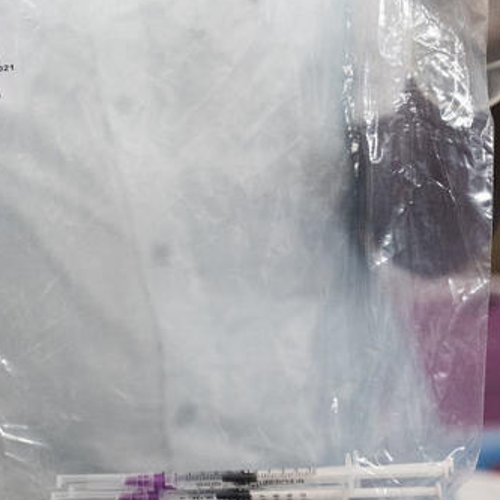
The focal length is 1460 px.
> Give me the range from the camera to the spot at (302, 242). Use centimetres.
64 cm from the camera.
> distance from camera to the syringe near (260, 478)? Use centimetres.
Around 62 cm.
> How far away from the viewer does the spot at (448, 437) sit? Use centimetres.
I'd estimate 62 cm.
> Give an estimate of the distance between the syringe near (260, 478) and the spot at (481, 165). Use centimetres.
Roughly 16 cm in a straight line.
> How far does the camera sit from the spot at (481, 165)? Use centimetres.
The spot at (481, 165) sits about 63 cm away.
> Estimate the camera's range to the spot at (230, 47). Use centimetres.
Approximately 64 cm.
